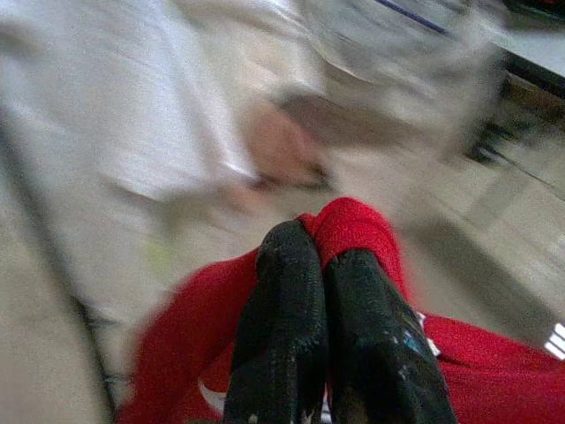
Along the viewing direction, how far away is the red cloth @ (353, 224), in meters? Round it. Close to 0.08 meters.
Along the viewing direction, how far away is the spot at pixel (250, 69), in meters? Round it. Close to 0.39 meters.
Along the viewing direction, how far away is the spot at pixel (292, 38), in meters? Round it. Close to 0.38 meters.
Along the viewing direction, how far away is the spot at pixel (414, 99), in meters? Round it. Close to 0.57 meters.
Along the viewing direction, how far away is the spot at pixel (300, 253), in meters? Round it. Close to 0.07 meters.
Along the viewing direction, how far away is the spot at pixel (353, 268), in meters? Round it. Close to 0.07 meters.
